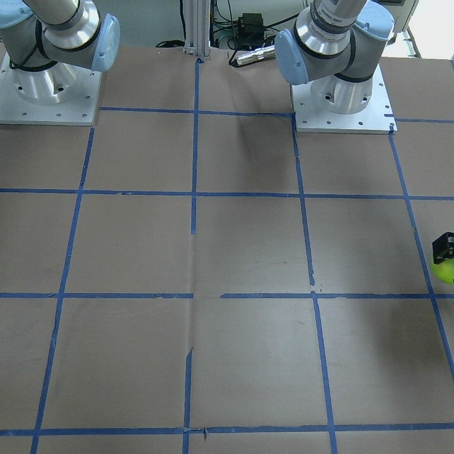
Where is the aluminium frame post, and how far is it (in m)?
(197, 42), 1.158 m
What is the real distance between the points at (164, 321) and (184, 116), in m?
0.522
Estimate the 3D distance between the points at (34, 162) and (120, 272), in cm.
34.6
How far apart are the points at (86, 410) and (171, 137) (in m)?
0.616
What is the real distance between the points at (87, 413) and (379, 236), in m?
0.665
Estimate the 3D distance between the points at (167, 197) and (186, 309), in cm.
26.0
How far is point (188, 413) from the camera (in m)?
0.748
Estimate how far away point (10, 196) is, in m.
0.948
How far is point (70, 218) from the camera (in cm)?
93.0
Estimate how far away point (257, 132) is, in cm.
107.4
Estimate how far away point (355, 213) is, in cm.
96.0
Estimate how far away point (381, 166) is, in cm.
103.8
